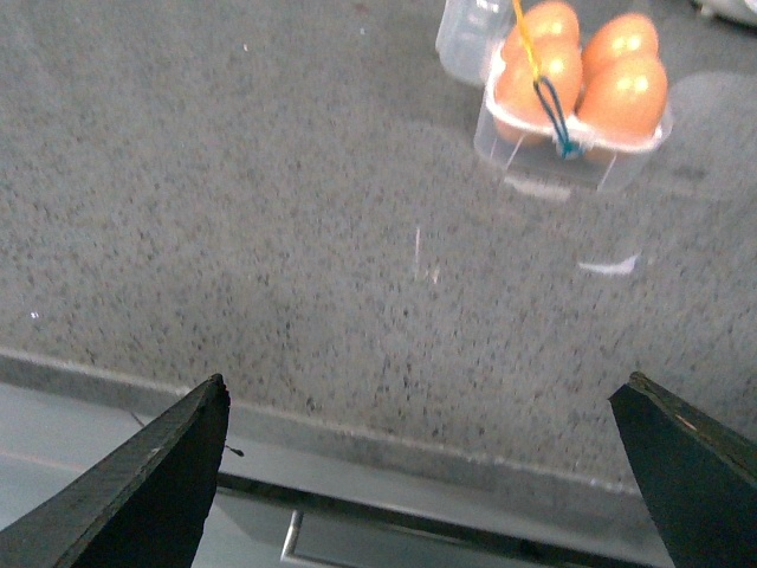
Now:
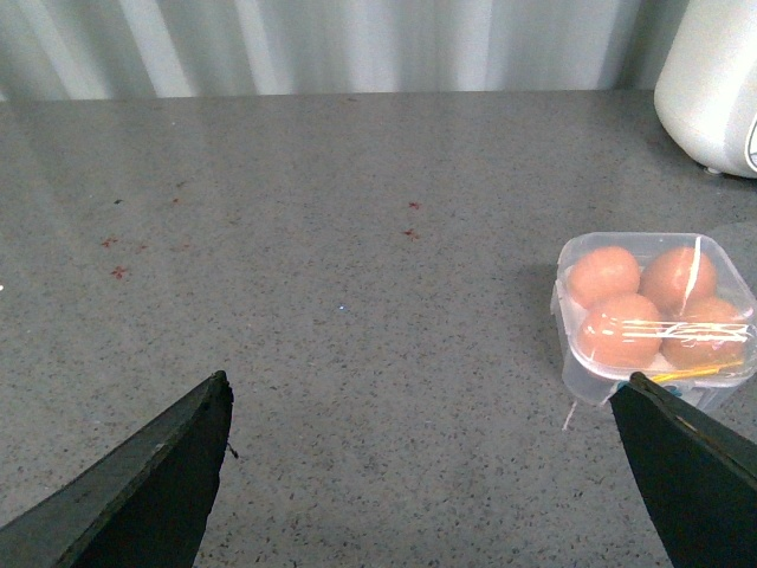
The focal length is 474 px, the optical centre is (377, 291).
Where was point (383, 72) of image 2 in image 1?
out of view
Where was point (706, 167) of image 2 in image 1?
[705, 8]
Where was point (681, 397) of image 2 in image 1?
[583, 166]
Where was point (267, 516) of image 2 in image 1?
[126, 192]
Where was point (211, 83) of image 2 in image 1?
out of view
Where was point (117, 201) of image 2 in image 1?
out of view
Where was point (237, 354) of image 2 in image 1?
[139, 65]
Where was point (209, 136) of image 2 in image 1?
out of view
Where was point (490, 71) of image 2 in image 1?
out of view
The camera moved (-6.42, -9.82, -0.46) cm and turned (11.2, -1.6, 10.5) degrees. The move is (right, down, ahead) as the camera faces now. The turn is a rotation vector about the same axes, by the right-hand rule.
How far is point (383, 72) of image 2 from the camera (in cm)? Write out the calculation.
In image 1: out of view, so can't triangulate
Estimated depth ≈ 65.5 cm
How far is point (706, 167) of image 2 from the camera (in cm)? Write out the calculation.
In image 1: (705, 8)
Lens distortion: small
Without the rotation = (705, 8) rotated by (-11.2, 1.6, -10.5) degrees = (646, 68)
Disparity in y = 68 - 167 = -99 px
Pixels from centre = 68 - 291 = -223 px
Depth = (focal length · move down - pixels from centre · move ahead) / disparity = (474 · (-9.82) - (-223) · (-0.46)) / (-99) = (-4654.68 - 102.58) / (-99) = -4757.26 / (-99) = 48.1 cm
